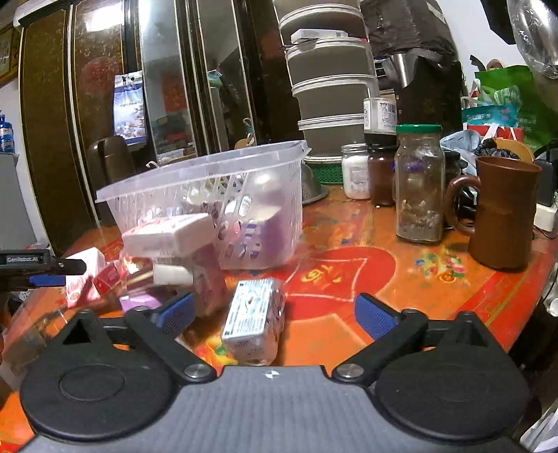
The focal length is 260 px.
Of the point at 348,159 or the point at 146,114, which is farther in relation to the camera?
the point at 146,114

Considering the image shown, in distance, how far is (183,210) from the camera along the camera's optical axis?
0.275 m

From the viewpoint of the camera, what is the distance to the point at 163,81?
1021mm

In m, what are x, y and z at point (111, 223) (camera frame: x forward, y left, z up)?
(0.657, 0.496, 0.030)

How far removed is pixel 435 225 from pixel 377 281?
113 millimetres

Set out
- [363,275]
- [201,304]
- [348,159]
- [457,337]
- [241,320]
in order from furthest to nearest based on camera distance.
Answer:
[348,159] > [363,275] > [201,304] > [241,320] > [457,337]

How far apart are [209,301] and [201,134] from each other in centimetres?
117.5

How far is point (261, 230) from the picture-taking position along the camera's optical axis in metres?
0.273

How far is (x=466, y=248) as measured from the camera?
256 mm

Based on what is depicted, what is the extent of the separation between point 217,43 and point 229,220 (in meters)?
1.291

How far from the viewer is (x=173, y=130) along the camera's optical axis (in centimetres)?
113.0

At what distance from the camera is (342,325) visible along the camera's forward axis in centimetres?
19.8

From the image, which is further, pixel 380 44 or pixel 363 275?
pixel 380 44

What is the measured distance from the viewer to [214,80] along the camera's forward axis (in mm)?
1149

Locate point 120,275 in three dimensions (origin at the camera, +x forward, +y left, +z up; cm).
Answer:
(20.8, 14.7, -3.9)

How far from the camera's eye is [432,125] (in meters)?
0.239

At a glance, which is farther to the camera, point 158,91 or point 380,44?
point 158,91

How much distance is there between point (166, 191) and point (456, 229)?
0.329 metres

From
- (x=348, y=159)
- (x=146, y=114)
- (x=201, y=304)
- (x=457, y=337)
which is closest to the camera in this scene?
(x=457, y=337)

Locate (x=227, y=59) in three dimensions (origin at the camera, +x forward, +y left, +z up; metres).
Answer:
(1.119, 0.263, 0.917)

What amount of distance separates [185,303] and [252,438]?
3.45 inches

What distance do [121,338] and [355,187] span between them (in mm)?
466

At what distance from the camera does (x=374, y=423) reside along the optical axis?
0.038 m
